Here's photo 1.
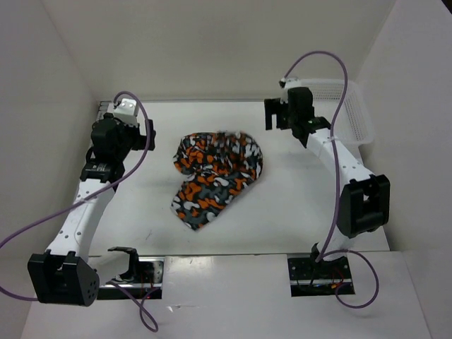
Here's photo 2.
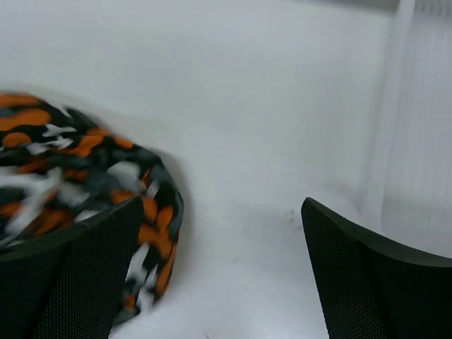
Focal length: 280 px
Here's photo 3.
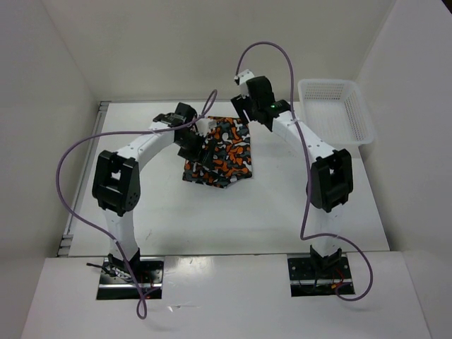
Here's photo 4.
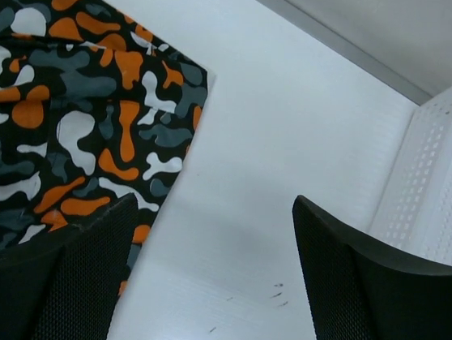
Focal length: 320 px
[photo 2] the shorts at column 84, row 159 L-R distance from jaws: left 16.8 cm
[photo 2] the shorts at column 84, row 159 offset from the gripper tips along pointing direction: 13.3 cm
